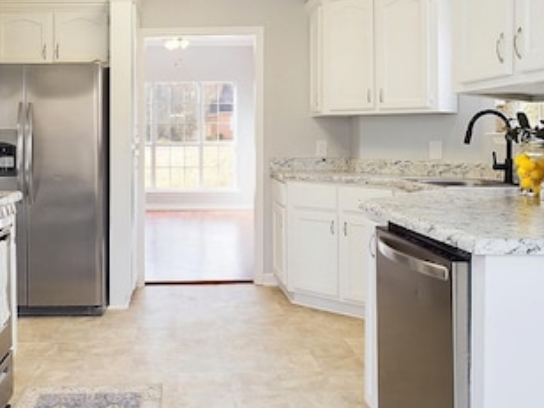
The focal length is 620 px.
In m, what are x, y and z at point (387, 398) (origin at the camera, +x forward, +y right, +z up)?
(2.33, 0.38, -0.66)

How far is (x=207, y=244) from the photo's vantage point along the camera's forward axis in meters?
6.92

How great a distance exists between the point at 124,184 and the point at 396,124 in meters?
1.98

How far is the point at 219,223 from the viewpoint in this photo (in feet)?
28.3

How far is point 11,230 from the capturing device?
103 inches

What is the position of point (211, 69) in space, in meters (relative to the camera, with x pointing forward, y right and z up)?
(9.61, -0.97, 2.14)

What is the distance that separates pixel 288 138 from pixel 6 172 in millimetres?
2198

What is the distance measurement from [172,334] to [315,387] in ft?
3.39

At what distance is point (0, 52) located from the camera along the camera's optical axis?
14.1 ft

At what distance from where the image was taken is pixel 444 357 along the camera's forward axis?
6.02ft

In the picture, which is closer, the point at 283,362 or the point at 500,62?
the point at 500,62

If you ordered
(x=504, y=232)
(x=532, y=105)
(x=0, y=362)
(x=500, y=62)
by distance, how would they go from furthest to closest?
(x=532, y=105)
(x=0, y=362)
(x=500, y=62)
(x=504, y=232)

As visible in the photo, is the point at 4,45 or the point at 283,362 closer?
the point at 283,362

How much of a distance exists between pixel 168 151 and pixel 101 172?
5.85 metres

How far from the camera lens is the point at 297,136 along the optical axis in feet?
16.3

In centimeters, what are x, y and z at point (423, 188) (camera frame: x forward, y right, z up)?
(347, 79, 10)

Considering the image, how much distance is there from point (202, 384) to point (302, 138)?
2.45 metres

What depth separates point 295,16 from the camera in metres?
4.88

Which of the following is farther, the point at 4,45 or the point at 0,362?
the point at 4,45

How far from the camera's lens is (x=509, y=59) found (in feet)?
6.66

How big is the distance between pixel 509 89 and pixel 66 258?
293 centimetres

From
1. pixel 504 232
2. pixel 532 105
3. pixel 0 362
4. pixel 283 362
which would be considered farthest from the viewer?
pixel 532 105

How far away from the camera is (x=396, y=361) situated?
2199 millimetres
